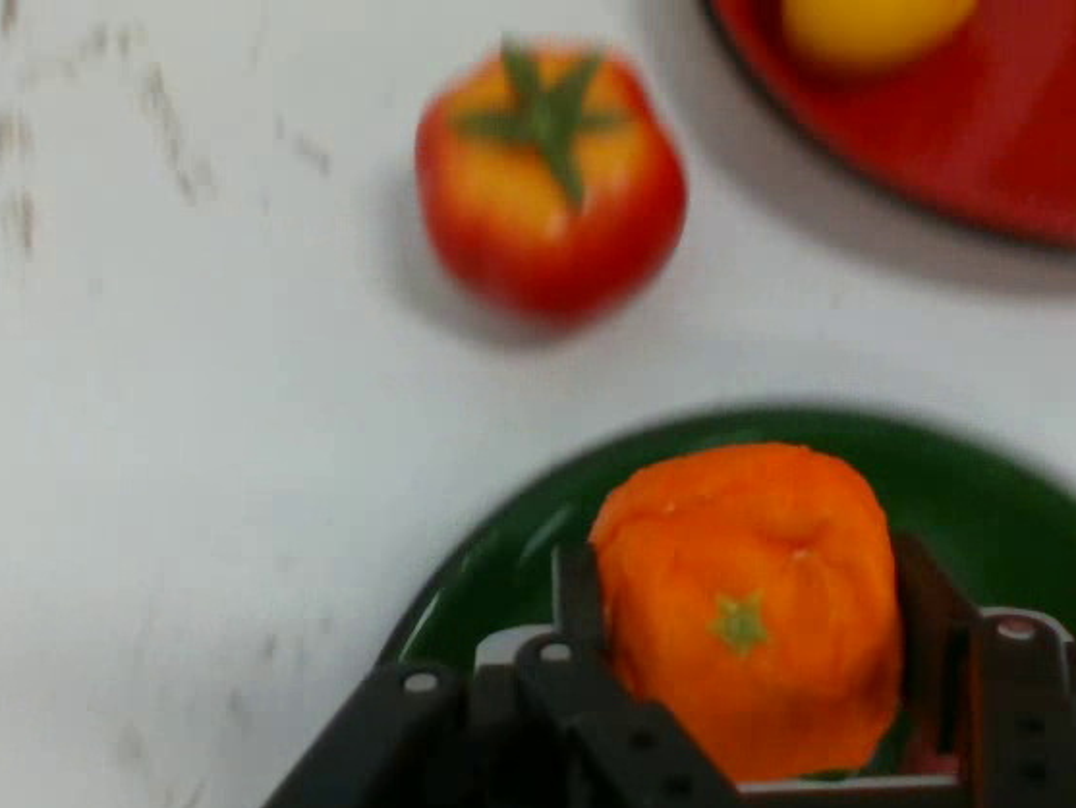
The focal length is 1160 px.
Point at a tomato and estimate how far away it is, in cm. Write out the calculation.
Location: (545, 173)
Edges: (482, 65), (613, 306)
Span in the image = sqrt((613 - 482)^2 + (306 - 65)^2) = 274 px
Physical span ≈ 6.9 cm
Depth = focal length * physical span / span in the image = 1160 * 6.9 / 274 = 29.2 cm
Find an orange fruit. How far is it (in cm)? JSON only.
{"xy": [752, 600], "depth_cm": 16.7}
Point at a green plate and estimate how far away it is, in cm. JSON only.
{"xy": [1036, 522], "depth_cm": 28.0}
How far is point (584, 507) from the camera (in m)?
0.30
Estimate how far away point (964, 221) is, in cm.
29.8
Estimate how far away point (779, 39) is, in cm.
33.3
